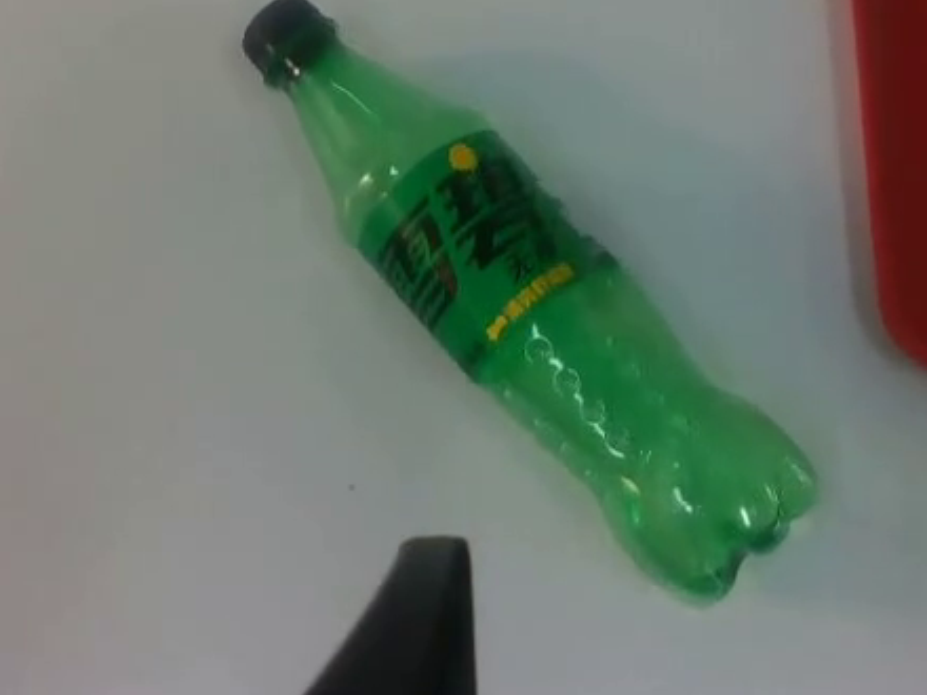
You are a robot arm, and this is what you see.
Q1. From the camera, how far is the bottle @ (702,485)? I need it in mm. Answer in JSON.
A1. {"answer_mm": 380}

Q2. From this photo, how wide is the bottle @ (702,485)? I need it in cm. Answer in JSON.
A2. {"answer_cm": 6}

